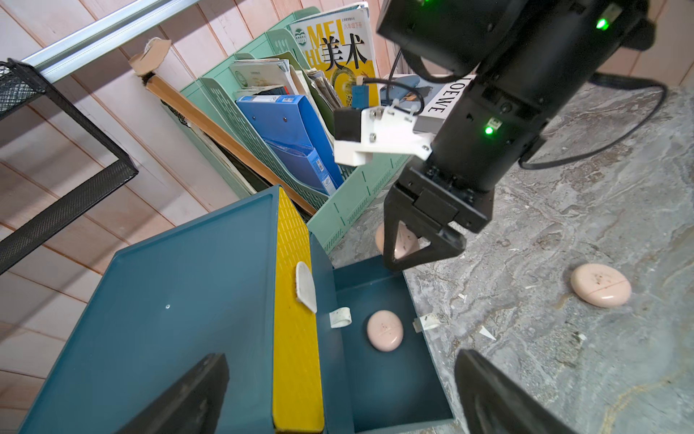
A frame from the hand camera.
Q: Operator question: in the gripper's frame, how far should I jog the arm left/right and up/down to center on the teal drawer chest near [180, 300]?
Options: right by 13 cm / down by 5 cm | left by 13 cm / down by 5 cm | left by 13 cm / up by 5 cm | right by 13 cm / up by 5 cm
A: left by 13 cm / down by 5 cm
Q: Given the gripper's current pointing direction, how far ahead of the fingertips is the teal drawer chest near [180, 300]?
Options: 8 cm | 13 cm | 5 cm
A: 8 cm
